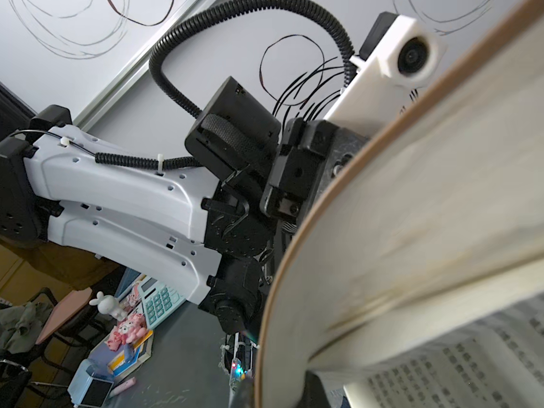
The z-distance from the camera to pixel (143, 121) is 64 centimeters.
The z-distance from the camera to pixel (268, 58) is 59 centimeters.
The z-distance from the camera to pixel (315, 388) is 8 centimeters.
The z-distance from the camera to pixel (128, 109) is 63 centimeters.
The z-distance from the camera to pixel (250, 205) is 30 centimeters.
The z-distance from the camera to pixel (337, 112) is 21 centimeters.
